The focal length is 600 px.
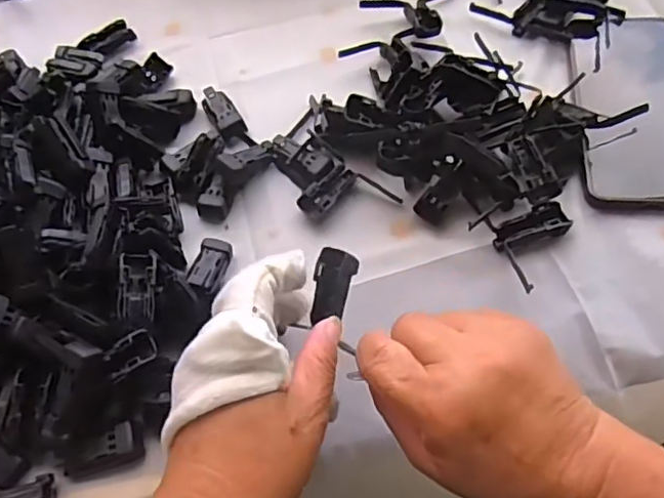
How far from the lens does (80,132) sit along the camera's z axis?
0.428m

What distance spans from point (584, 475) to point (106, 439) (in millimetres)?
253

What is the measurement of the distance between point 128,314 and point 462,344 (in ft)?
0.645

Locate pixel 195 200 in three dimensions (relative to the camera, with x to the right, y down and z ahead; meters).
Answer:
(-0.097, -0.034, 0.423)

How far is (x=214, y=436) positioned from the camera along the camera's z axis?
0.256m

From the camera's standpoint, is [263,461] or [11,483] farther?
[11,483]

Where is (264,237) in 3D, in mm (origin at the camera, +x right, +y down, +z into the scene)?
(-46, -8, 414)

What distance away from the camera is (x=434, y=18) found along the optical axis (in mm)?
466

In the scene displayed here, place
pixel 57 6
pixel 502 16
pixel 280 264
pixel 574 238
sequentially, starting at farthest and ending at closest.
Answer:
pixel 57 6 > pixel 502 16 > pixel 574 238 > pixel 280 264

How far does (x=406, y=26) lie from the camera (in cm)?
48.7

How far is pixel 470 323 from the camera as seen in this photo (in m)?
0.282

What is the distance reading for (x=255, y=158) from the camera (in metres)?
0.421

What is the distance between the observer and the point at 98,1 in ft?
1.744

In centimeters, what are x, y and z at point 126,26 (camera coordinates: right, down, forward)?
(-17.6, -19.1, 50.9)

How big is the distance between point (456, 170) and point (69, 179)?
0.849ft

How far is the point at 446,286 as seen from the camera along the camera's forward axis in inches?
15.58

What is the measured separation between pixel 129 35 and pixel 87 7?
0.060 metres

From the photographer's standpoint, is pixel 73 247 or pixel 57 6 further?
pixel 57 6

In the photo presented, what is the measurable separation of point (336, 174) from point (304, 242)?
5.4 cm

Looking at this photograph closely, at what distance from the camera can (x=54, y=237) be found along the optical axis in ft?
1.211

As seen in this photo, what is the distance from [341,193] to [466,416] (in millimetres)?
206

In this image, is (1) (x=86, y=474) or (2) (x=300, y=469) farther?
(1) (x=86, y=474)

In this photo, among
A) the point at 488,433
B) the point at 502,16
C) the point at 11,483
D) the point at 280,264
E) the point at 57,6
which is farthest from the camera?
the point at 57,6
